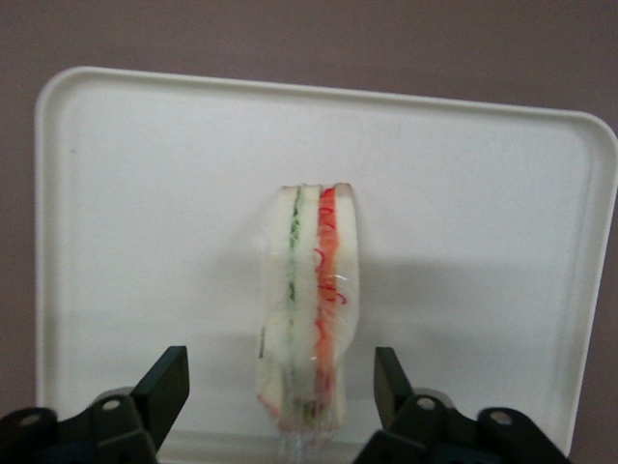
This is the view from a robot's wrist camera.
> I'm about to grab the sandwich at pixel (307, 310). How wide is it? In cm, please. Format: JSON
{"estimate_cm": 5.3}
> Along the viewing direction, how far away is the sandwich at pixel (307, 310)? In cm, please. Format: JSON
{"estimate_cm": 19.7}
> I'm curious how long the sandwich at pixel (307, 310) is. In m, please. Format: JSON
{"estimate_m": 0.151}
